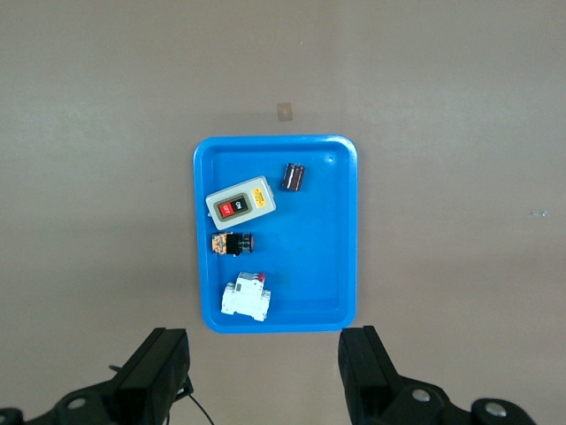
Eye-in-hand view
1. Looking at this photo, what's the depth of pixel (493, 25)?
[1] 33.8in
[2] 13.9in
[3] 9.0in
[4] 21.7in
[4]
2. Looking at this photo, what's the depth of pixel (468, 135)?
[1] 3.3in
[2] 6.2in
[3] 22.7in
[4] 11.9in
[3]
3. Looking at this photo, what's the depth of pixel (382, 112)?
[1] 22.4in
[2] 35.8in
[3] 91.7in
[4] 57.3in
[1]
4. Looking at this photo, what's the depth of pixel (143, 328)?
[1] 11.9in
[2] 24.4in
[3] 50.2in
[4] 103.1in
[2]
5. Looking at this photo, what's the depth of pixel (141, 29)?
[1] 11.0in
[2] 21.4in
[2]
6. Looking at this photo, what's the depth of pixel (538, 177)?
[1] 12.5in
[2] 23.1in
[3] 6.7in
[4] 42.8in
[2]
